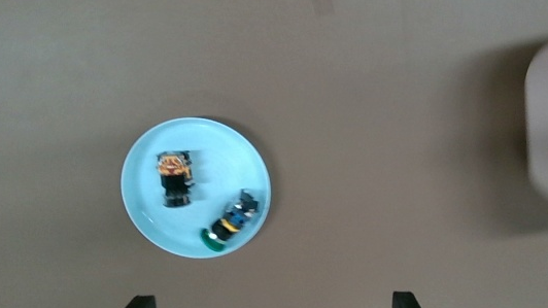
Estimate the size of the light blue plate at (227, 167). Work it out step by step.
Real size ≈ 18.8 cm
Opposite edges: (122, 187), (270, 187)
Size in pixels = 270 − 122 = 148 px
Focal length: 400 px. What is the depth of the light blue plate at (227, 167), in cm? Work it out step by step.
Distance = focal length × real size ÷ size in pixels = 400 × 18.8 ÷ 148 = 50.8 cm
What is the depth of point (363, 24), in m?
0.471
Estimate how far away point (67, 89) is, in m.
0.487
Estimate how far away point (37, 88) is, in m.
0.486
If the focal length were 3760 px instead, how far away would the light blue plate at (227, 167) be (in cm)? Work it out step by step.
Distance = focal length × real size ÷ size in pixels = 3760 × 18.8 ÷ 148 = 477.6 cm
